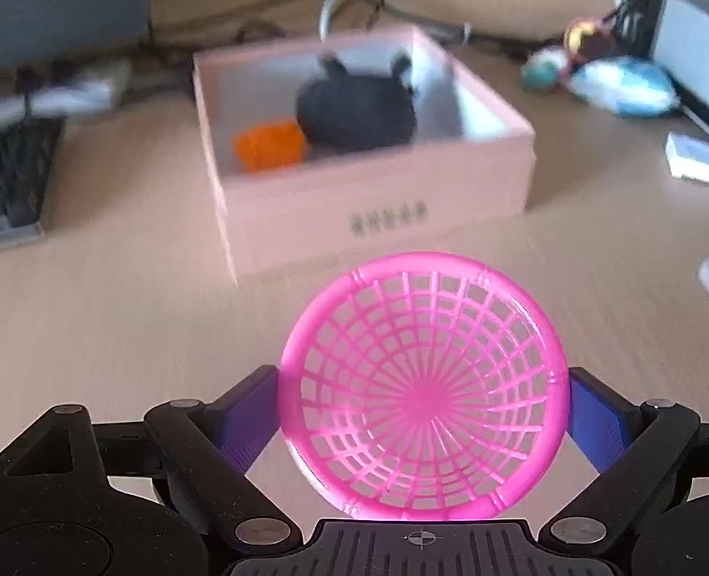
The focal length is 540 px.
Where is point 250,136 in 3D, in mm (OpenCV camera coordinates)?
(-77, -108, 376)

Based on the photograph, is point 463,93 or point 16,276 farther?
point 463,93

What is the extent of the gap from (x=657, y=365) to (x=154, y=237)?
1.073 feet

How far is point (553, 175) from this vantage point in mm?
394

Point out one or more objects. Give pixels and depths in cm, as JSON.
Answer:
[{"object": "pink basket", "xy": [422, 382], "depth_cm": 14.3}]

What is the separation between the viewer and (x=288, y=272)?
0.324 m

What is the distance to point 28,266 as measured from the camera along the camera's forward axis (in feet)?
1.083

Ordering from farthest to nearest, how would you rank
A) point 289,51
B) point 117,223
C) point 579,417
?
point 289,51
point 117,223
point 579,417

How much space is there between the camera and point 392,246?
0.339 meters

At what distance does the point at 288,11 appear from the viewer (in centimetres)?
50.1

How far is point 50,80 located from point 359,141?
354 millimetres

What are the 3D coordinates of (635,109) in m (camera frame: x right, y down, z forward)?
(0.269, -0.170, 0.447)

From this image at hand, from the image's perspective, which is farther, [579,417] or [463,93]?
[463,93]

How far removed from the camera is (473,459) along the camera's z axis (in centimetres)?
13.4

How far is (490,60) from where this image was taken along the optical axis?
53.7 centimetres

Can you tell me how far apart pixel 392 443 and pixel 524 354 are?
4.3cm

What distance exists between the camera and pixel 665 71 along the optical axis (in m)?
0.471

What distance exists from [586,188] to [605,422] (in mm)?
317
